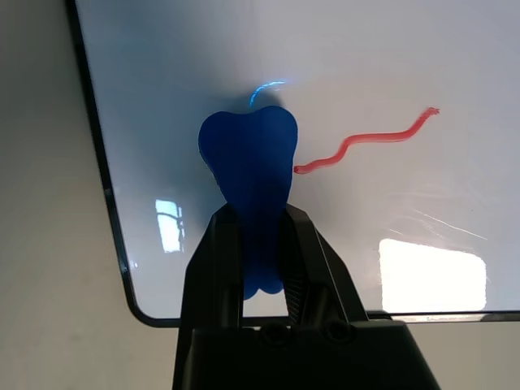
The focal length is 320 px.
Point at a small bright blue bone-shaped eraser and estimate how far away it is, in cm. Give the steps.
Position in the image: (248, 149)
Edges: (245, 114), (264, 291)
Size in pixels = sqrt((264 - 245)**2 + (291 - 114)**2) = 178 px
True size ~ 7.3 cm
Depth = focal length * true size / size in pixels = 320 * 7.3 / 178 = 13.1 cm
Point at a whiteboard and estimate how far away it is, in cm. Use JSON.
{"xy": [418, 213], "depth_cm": 16.2}
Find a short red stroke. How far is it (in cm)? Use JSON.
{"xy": [376, 137], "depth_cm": 15.0}
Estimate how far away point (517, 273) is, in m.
0.17
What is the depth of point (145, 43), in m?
0.14
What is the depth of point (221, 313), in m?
0.08
